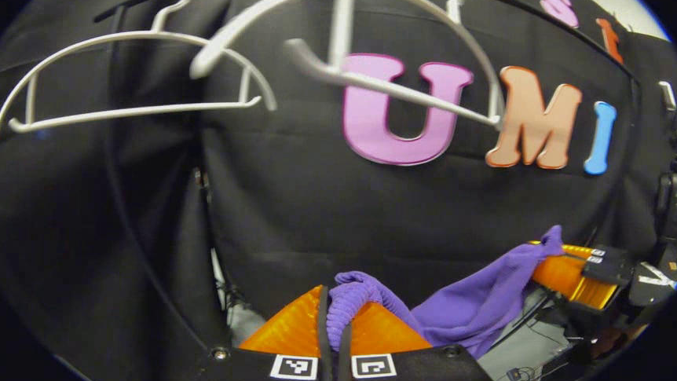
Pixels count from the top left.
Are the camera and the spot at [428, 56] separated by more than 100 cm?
Nope.
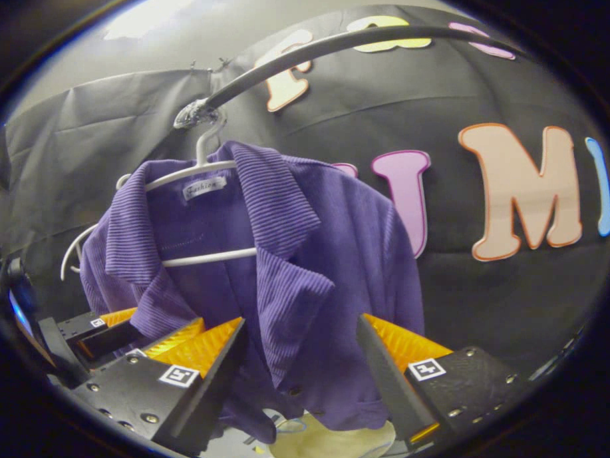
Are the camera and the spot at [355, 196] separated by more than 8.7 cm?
Yep.
